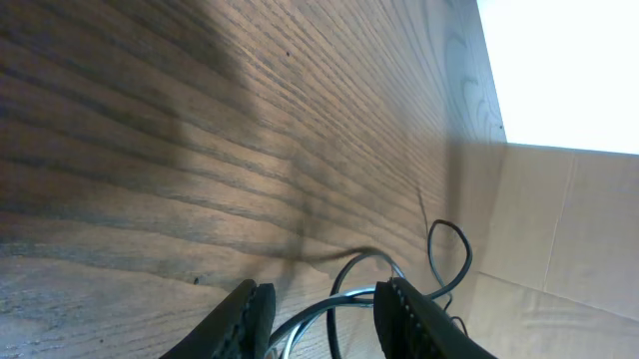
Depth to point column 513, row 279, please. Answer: about 95.4cm
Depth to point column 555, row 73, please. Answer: about 60.9cm
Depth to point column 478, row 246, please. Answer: about 87.8cm
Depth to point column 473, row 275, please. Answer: about 91.6cm
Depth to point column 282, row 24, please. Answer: about 15.0cm
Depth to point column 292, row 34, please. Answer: about 15.7cm
